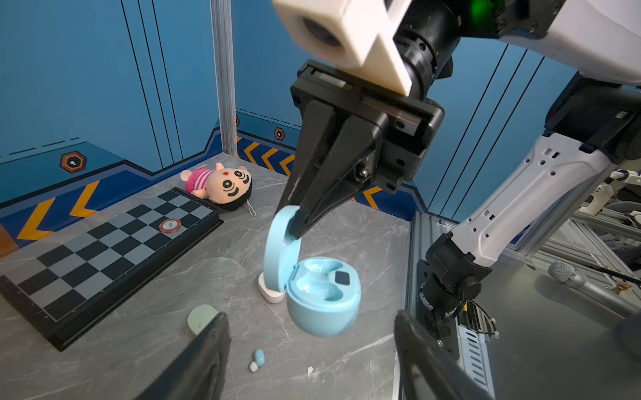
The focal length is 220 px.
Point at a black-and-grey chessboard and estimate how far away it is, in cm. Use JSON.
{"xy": [70, 286], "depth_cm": 35.0}
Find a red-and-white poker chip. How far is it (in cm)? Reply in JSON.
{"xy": [170, 225], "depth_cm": 47.5}
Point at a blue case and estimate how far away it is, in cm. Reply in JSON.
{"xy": [321, 282], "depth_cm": 12.7}
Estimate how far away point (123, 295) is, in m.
0.380
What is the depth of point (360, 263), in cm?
52.2
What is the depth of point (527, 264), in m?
0.595
